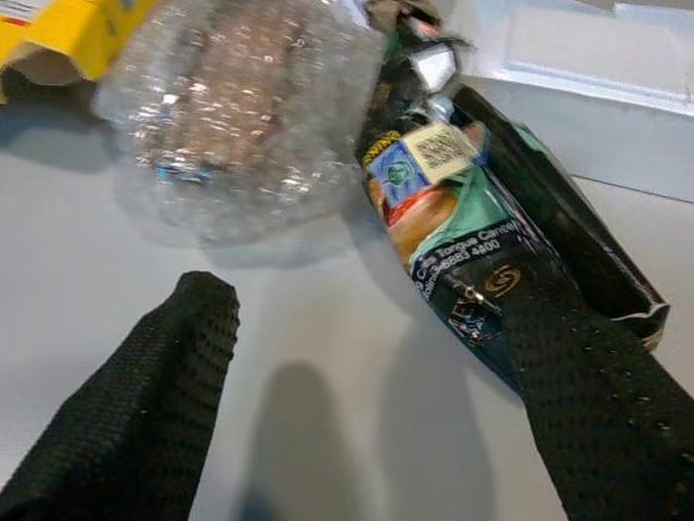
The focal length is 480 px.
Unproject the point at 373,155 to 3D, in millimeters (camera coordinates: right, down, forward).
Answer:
(7, -30, 135)

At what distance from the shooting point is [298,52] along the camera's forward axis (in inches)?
5.80

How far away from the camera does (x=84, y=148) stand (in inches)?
6.37

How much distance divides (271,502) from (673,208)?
164mm

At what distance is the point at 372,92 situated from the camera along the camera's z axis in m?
0.145

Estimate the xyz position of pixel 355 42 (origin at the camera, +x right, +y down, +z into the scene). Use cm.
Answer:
(0.3, -7.3, 15.7)

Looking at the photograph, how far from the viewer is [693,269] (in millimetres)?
148

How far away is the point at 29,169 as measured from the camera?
15.3 centimetres

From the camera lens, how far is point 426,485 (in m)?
0.100

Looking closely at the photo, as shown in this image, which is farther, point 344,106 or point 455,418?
point 344,106

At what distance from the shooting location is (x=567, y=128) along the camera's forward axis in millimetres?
166

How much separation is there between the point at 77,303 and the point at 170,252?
0.027 metres

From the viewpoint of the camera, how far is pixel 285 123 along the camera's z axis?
137 millimetres

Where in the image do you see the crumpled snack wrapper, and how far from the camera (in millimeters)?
[467, 232], 116 millimeters

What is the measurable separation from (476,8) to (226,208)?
0.144 meters

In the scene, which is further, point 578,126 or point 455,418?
point 578,126

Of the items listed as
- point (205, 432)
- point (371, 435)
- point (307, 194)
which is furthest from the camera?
point (307, 194)

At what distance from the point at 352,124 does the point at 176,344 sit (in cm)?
9.4
